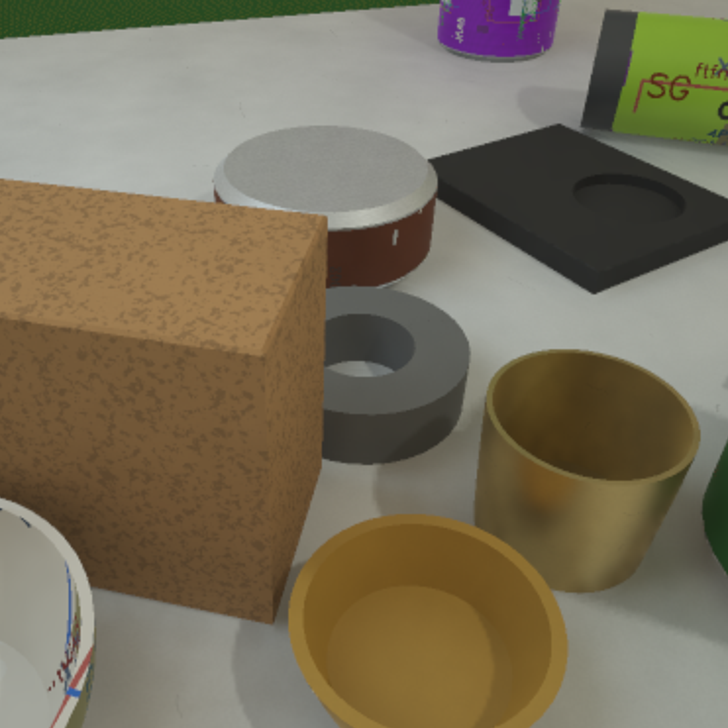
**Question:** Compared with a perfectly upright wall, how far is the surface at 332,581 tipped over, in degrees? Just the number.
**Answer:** 18

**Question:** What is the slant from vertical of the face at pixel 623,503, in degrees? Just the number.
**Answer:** 2

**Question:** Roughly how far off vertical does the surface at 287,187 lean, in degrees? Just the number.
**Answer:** 90

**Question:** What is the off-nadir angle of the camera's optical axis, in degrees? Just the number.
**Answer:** 52

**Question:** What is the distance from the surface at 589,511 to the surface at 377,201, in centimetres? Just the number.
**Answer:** 14.3

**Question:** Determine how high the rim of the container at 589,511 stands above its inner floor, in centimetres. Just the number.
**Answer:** 3.6

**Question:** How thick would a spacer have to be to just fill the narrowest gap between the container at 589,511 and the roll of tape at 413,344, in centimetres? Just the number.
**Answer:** 1.8

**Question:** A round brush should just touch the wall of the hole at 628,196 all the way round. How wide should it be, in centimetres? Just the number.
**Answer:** 4.5

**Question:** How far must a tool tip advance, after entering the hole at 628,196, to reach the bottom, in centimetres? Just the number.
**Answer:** 0.5

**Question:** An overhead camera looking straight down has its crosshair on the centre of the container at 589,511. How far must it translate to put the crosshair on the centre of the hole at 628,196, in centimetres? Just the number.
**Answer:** 18.3

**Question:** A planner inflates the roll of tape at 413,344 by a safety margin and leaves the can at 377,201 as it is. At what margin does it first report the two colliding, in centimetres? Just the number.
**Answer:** 1.8

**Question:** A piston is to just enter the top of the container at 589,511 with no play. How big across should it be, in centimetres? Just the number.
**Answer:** 4.5

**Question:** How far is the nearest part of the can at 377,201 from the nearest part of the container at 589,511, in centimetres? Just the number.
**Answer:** 9.1

